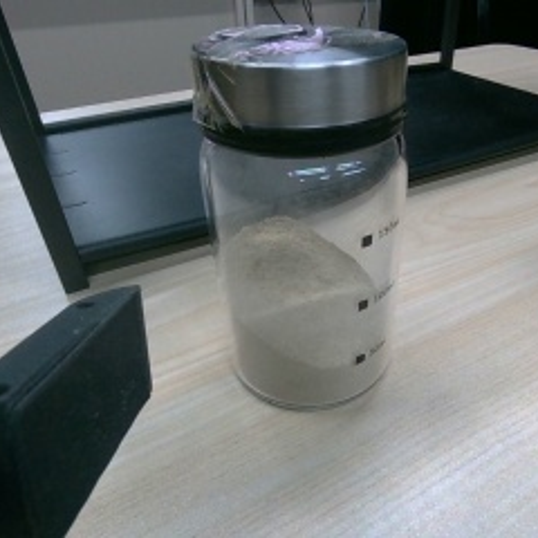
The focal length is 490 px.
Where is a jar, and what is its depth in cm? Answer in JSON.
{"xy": [299, 84], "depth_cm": 10.3}
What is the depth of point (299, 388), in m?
0.154
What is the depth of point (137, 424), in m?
0.156
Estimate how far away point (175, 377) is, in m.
0.173
